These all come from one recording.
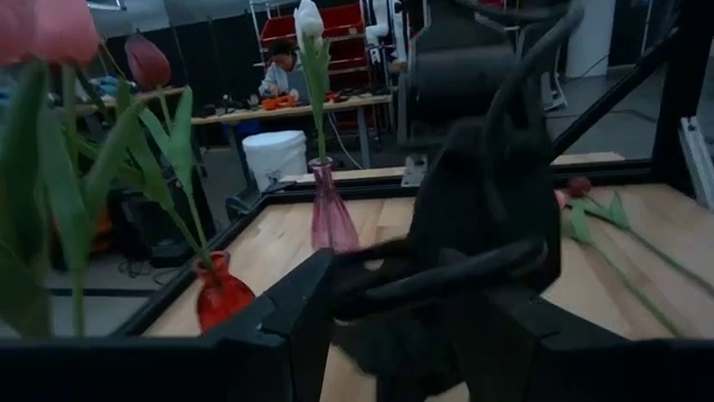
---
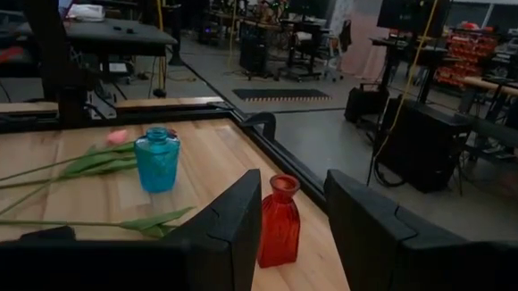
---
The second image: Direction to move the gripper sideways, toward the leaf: left.
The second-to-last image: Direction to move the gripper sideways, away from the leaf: right.
